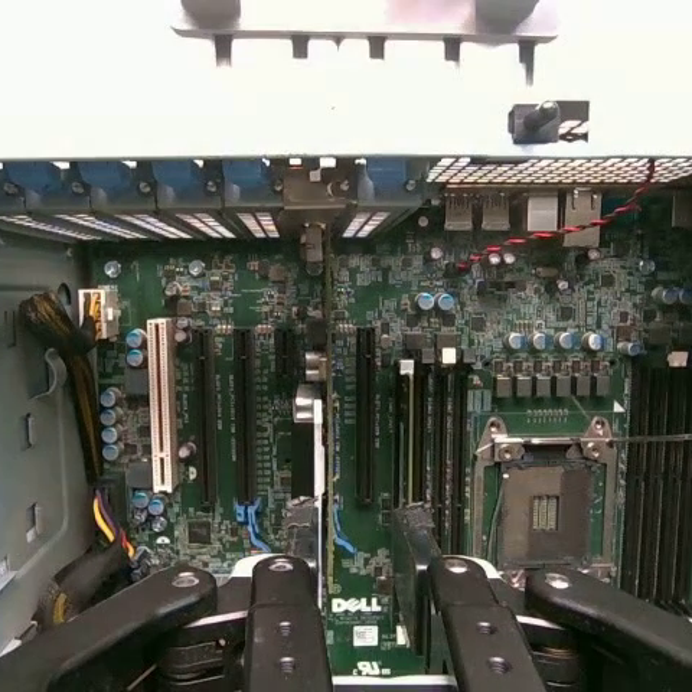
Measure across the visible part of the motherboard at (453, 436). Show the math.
Actual size: about 27.6 cm
Opposite edges: (104, 458), (644, 425)
Size in the image = sqrt((644 - 104)^2 + (458 - 425)^2) = 541 px
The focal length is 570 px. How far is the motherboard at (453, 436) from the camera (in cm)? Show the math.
Distance from the camera = focal length * actual size / size in the image = 570 * 27.6 / 541 = 29.1 cm
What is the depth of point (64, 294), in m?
0.267
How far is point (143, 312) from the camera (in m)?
0.282
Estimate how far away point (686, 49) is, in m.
0.296
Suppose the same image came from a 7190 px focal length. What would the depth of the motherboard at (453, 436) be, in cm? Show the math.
Distance from the camera = focal length * actual size / size in the image = 7190 * 27.6 / 541 = 366.8 cm
